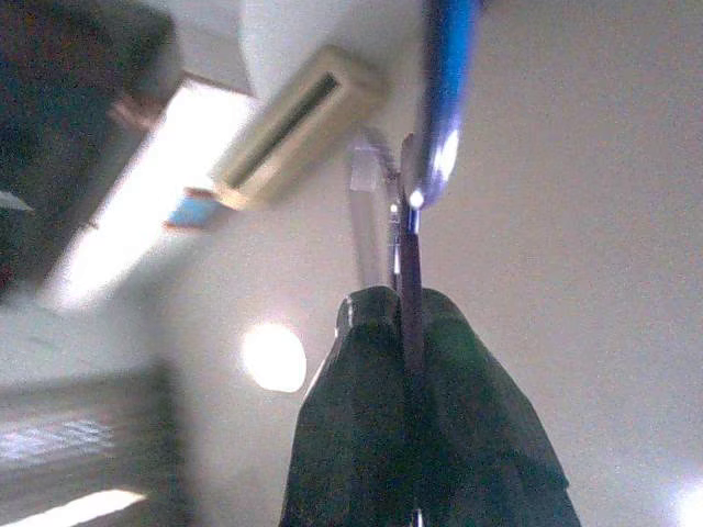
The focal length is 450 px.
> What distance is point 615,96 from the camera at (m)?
0.793 meters
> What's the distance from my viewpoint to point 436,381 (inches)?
2.6 inches
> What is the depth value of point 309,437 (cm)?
6.3 centimeters
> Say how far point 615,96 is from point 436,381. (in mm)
911 millimeters
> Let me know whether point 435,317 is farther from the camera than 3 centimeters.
Yes
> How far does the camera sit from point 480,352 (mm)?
69 millimeters
